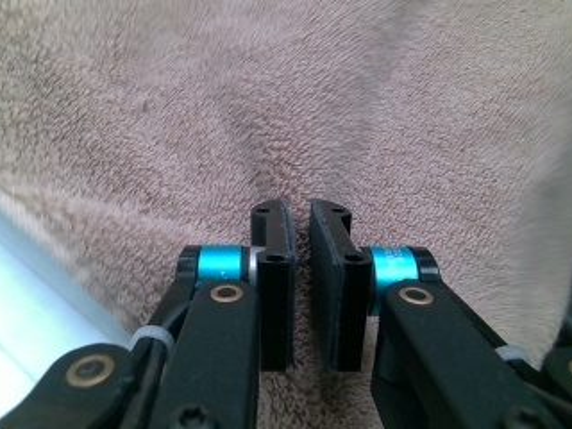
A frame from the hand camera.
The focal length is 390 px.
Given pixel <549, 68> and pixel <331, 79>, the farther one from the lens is pixel <549, 68>.
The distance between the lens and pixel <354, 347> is 8.3 centimeters.
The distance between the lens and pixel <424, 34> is 20.3 centimeters.
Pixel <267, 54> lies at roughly 17.6 centimeters from the camera.
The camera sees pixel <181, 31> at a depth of 17.5 centimeters.
